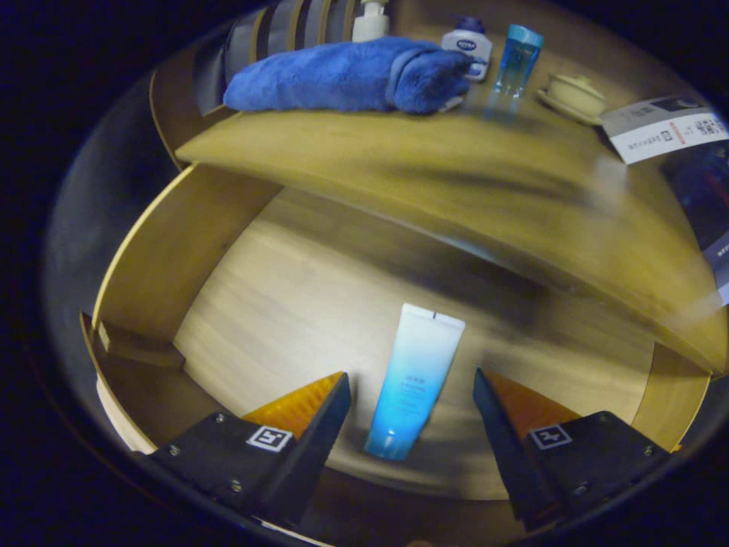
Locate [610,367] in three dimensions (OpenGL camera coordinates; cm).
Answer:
(22.6, -10.3, -12.9)

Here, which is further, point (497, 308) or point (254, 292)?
point (254, 292)

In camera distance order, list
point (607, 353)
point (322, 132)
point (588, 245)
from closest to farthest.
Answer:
point (588, 245)
point (322, 132)
point (607, 353)

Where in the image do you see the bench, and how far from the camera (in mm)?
[411, 172], 82 mm

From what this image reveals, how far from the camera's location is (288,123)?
0.375 ft

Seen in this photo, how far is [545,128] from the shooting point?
4.55 inches

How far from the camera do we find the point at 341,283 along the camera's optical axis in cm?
21.3

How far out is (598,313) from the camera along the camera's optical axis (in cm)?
15.7

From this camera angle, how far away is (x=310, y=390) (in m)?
0.123

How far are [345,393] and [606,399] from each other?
240mm

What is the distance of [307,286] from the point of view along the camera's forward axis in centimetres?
21.6

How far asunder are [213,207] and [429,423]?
0.275 metres

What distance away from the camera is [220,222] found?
0.211m

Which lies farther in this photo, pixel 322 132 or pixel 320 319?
pixel 320 319

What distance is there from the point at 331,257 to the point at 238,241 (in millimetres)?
118

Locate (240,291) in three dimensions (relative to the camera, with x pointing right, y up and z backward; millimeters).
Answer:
(-125, -18, -226)

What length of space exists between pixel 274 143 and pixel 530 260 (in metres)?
0.125

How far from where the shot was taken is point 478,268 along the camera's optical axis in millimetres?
198
